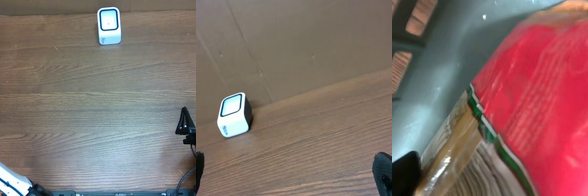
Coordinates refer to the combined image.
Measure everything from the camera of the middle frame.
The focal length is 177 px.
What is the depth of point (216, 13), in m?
0.55
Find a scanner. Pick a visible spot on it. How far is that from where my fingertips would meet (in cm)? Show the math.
Where the fingertips would meet: at (287, 162), depth ~ 9.5 cm
Scanner: at (233, 115), depth ~ 52.6 cm
Forward = object depth - fingertip depth = 52.6 - 9.5 = 43.1 cm
Right of the fingertips ~ -16.1 cm
Down from the fingertips ~ 1.8 cm
Total distance = sqrt(forward**2 + right**2 + down**2) = sqrt(43.1**2 + (-16.1)**2 + 1.8**2) = 46.0 cm
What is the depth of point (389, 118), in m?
0.38
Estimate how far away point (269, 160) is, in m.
0.39
